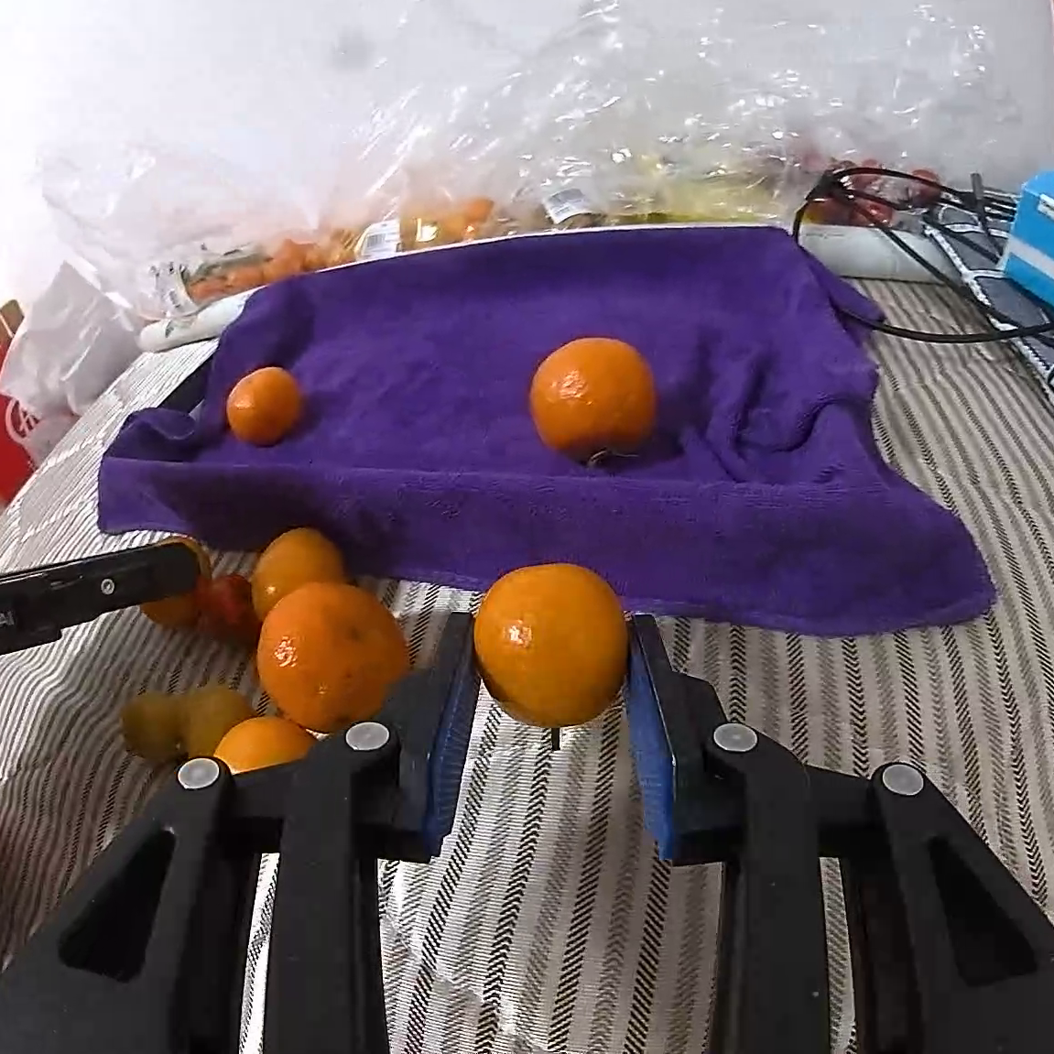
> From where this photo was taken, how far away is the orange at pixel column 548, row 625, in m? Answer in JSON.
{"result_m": 0.100}
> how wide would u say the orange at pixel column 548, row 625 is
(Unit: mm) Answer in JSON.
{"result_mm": 29}
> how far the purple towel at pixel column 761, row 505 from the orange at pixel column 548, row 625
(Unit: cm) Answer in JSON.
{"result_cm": 6.2}
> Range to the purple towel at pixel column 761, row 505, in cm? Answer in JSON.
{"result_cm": 13.0}
